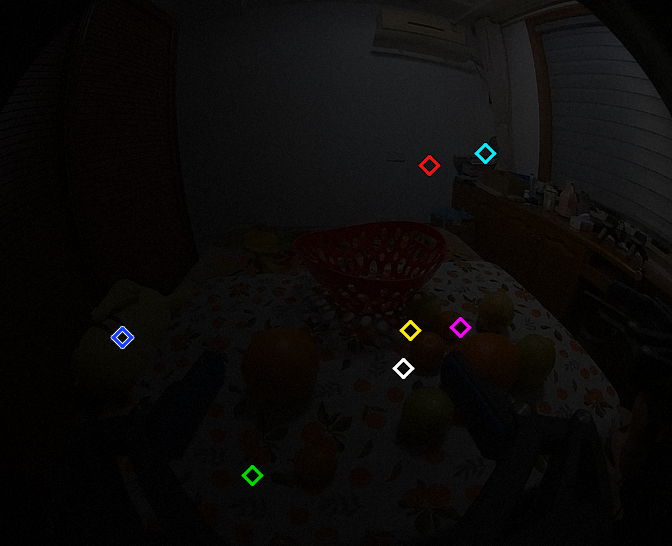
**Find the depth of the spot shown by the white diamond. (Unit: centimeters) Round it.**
30

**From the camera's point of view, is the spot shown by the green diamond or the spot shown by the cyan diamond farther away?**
spot shown by the cyan diamond

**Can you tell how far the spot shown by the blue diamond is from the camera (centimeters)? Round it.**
46

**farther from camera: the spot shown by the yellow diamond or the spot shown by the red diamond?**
spot shown by the red diamond

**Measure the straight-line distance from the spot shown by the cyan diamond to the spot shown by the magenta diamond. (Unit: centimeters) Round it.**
253

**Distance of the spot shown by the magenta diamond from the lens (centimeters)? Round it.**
32

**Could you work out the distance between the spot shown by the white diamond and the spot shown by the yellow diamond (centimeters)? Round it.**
7

